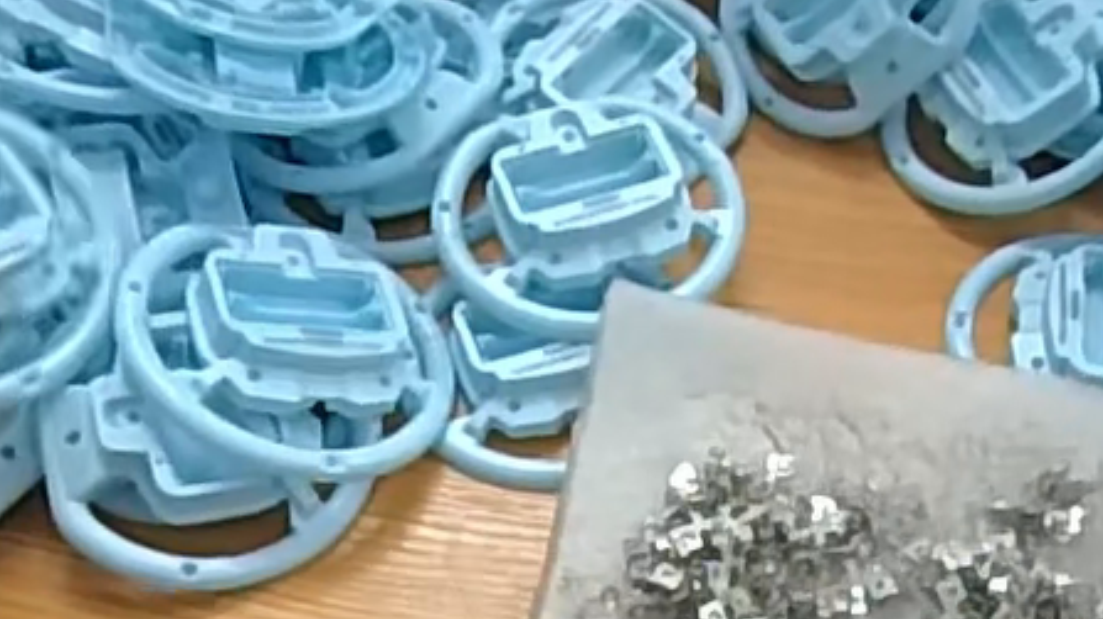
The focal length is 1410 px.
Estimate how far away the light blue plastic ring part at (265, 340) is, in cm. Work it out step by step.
Endpoints: (114, 362), (451, 362)
True size ≈ 10.4 cm
Apparent size = 451 - 114 = 337 px
Distance from the camera = focal length · true size / apparent size = 1410 · 10.4 / 337 = 43.5 cm
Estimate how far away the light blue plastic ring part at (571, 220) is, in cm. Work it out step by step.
Endpoints: (431, 220), (747, 220)
True size ≈ 10.6 cm
Apparent size = 747 - 431 = 316 px
Distance from the camera = focal length · true size / apparent size = 1410 · 10.6 / 316 = 47.3 cm
